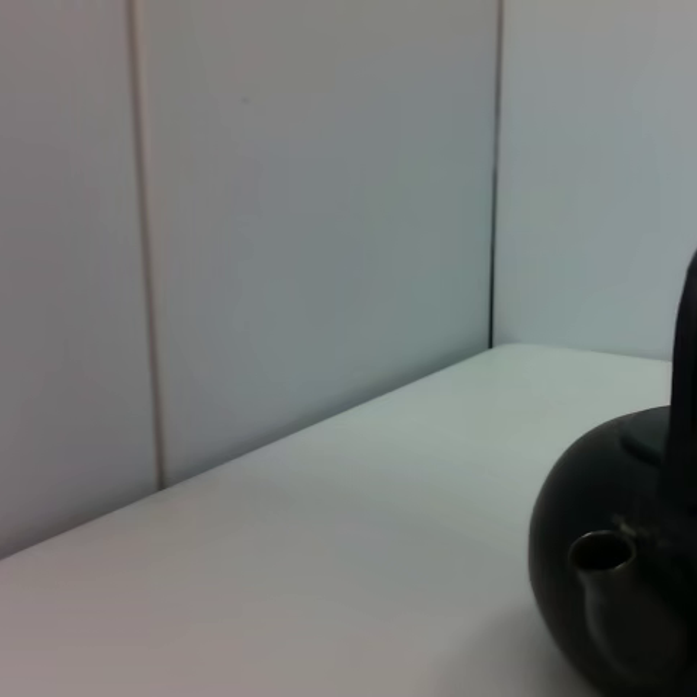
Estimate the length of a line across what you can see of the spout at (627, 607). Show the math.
Physical span ≈ 2.0 cm
Opposite edges: (590, 631), (654, 590)
Span in the image = √((654 - 590)² + (631 - 590)²) = 76 px
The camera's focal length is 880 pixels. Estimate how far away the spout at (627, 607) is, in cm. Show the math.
Distance = focal length × physical span / span in the image = 880 × 2.0 / 76 = 23.2 cm
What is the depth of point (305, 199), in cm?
54.7
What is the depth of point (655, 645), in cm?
23.9
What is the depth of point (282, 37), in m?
0.511
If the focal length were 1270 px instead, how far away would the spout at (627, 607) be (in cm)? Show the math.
Distance = focal length × physical span / span in the image = 1270 × 2.0 / 76 = 33.4 cm
